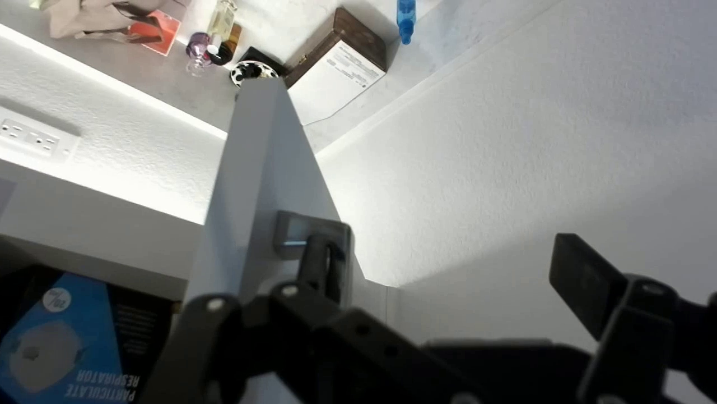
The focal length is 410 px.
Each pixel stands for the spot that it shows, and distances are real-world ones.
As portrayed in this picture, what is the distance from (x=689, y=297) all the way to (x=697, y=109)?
0.561 ft

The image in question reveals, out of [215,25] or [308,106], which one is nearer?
[215,25]

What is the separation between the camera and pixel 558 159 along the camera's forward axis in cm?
45.6

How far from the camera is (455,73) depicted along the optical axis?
2.078 feet

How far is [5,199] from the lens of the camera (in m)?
0.315

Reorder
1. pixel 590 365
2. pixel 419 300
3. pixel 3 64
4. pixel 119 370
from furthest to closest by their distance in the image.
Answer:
1. pixel 3 64
2. pixel 419 300
3. pixel 119 370
4. pixel 590 365

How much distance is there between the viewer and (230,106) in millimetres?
851

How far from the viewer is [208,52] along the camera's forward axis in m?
0.749

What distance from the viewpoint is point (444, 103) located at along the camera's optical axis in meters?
0.628

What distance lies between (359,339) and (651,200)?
388 millimetres

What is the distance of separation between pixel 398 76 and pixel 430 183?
246mm

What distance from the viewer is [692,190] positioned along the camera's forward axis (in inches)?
13.82

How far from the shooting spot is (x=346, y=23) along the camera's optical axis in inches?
28.30

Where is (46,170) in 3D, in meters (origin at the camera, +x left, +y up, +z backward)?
(0.471, 0.048, -0.614)

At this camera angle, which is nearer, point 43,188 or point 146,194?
point 43,188

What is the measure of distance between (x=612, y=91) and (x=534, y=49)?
13.2 cm

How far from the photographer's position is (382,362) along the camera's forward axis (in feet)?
0.267

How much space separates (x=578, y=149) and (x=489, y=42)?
0.236 metres

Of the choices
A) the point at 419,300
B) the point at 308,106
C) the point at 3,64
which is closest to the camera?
the point at 419,300

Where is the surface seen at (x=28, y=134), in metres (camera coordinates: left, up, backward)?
(0.492, 0.100, -0.609)

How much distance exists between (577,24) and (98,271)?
23.21 inches

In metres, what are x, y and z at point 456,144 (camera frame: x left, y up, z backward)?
(-0.134, 0.082, -0.579)

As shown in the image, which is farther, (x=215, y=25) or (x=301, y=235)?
(x=215, y=25)
